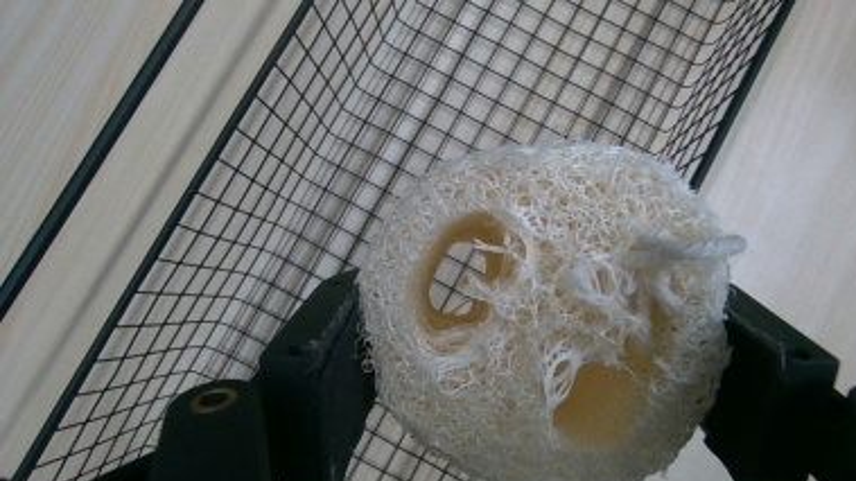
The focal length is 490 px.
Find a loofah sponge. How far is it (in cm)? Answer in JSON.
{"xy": [547, 378], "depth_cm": 7.7}
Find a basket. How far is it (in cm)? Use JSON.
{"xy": [400, 84], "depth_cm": 24.2}
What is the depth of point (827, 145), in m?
0.25
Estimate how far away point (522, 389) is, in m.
0.08
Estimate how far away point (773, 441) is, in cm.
7.1
